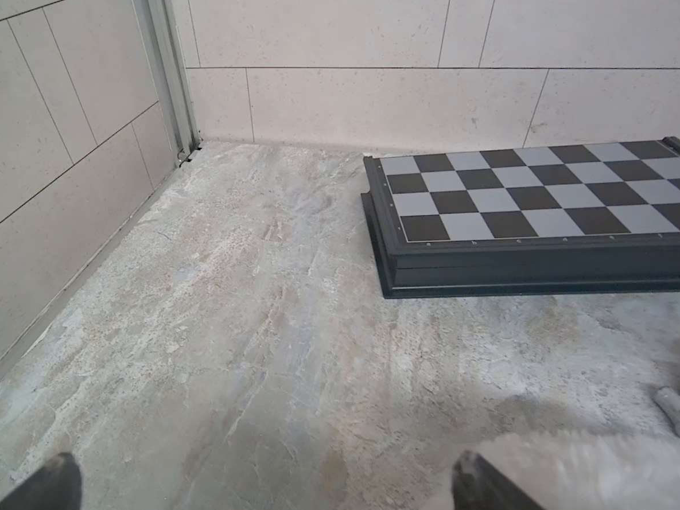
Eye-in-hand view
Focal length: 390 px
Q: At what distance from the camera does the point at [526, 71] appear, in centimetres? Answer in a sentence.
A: The point at [526, 71] is at a depth of 41.5 cm.
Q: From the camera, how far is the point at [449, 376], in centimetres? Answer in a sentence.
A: The point at [449, 376] appears at a camera distance of 24.6 cm.
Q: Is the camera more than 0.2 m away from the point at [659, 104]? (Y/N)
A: Y
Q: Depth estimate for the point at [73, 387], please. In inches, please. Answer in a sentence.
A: The estimated depth of the point at [73, 387] from the camera is 8.7 in.
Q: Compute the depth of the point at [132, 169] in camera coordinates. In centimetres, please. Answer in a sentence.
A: The z-distance from the camera to the point at [132, 169] is 41.5 cm.
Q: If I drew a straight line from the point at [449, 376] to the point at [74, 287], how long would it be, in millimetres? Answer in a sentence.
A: Between the point at [449, 376] and the point at [74, 287], the distance is 348 mm.
